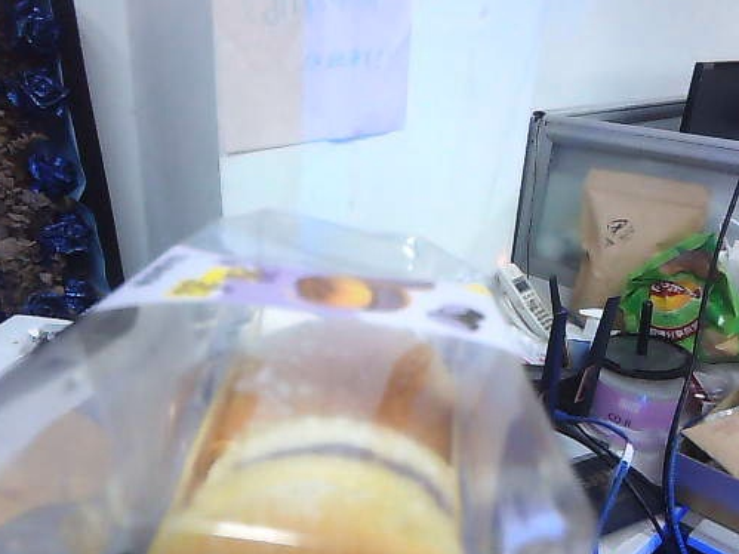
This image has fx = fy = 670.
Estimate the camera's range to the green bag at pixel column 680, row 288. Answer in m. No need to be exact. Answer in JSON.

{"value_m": 1.03}

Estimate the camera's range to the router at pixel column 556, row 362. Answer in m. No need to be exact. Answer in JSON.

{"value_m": 0.80}

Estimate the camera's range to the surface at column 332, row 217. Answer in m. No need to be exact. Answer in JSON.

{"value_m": 0.89}

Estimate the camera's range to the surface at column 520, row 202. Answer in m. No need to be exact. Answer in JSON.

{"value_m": 1.25}

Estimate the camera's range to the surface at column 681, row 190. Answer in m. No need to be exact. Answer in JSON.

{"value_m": 1.10}

